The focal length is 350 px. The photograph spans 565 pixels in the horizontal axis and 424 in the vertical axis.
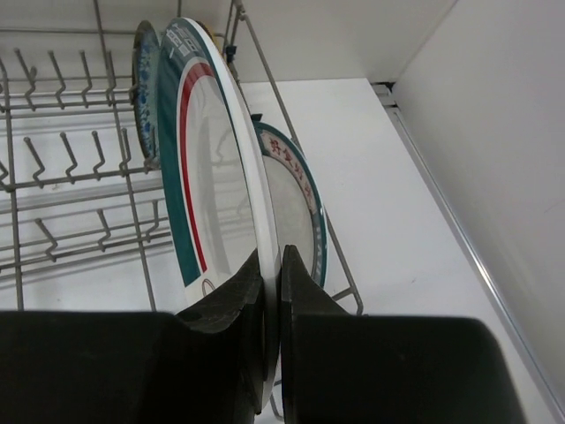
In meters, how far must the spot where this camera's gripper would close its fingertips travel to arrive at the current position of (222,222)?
0.093

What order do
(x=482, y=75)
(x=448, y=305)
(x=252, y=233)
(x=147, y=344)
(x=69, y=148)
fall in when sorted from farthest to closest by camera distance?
1. (x=482, y=75)
2. (x=448, y=305)
3. (x=69, y=148)
4. (x=252, y=233)
5. (x=147, y=344)

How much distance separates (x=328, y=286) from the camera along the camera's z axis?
445 mm

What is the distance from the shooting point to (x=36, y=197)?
0.372m

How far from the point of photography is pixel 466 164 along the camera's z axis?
1.933 feet

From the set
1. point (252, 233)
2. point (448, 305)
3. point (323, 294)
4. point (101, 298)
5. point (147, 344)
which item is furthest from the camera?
point (448, 305)

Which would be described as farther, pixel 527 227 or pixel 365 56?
pixel 365 56

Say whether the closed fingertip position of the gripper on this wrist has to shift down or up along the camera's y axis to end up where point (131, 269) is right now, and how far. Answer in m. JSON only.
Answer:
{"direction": "down", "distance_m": 0.046}

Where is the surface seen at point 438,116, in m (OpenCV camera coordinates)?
(0.268, -0.169, 0.624)

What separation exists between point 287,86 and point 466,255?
0.402 metres

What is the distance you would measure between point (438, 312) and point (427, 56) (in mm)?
445

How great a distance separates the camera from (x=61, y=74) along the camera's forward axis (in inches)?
16.67

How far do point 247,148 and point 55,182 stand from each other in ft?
1.133

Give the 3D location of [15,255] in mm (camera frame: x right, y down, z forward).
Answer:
(-267, 45, 333)

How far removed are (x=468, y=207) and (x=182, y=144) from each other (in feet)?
1.732

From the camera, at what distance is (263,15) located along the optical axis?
0.458 m

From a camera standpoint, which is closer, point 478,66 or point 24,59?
point 24,59

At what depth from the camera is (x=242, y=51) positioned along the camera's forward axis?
0.499 m

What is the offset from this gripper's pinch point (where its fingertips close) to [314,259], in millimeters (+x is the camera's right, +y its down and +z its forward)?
(23, 17, 100)

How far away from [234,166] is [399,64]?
22.43 inches

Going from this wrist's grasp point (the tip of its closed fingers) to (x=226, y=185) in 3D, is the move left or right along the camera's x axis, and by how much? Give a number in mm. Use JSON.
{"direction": "left", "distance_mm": 34}

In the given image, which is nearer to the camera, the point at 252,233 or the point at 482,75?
the point at 252,233

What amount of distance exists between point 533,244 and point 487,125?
19.3 cm

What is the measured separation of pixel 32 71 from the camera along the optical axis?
406 mm

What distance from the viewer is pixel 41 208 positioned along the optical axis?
1.212 ft

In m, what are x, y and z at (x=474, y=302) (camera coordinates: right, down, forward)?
(0.269, 0.136, 0.503)

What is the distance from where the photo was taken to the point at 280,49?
0.520m
